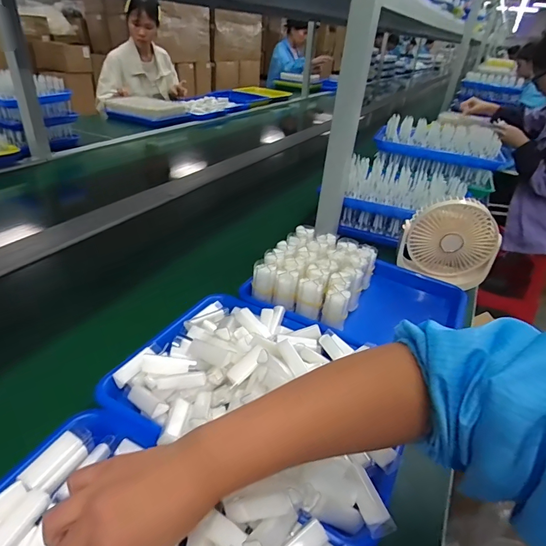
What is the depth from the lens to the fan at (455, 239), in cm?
69.1
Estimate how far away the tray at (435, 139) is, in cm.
96.8
